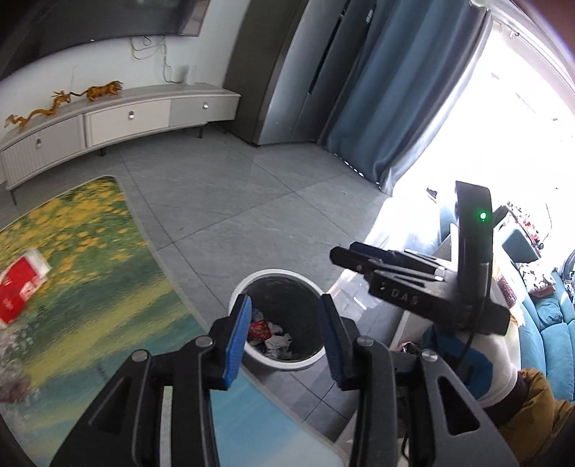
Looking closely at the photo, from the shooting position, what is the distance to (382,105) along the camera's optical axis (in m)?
1.51

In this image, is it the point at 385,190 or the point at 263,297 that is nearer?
the point at 263,297

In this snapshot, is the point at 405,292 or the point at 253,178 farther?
the point at 253,178

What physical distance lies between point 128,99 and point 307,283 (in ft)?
4.56

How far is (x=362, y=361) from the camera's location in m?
0.07

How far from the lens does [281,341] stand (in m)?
0.59

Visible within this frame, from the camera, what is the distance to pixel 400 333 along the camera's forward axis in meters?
0.70

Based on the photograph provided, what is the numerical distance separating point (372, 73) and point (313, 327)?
6.679 feet

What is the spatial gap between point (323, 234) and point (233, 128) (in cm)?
124.5

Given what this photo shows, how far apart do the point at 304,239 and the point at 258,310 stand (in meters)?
0.53

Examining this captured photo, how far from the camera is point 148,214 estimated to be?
0.86m

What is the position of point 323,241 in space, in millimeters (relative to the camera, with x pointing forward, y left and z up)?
(1119, -201, 3)

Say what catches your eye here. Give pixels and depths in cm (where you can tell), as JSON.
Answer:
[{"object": "teal sofa", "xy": [550, 323]}, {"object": "white round trash bin", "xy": [284, 365], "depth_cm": 38.3}, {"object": "red snack bag", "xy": [260, 329], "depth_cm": 57.1}]

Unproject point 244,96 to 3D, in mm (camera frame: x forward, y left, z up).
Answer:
(1458, 318, 1154)

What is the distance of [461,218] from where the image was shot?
0.410ft

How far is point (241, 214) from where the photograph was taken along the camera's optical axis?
1054 millimetres

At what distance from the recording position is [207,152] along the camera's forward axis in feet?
4.51

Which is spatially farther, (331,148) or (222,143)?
(331,148)
